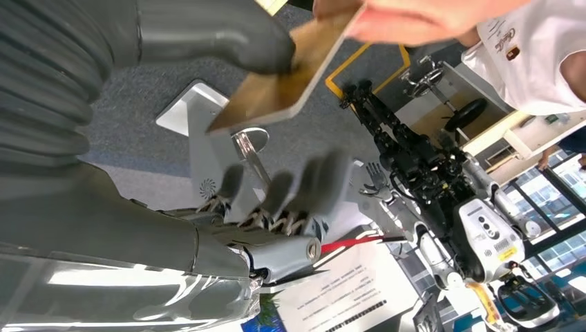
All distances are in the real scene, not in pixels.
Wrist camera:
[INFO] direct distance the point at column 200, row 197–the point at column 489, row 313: 1.61 metres
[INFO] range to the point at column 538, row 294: 1.54 metres
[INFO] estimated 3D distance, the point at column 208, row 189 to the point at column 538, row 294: 1.76 metres
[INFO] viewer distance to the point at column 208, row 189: 1.31 metres
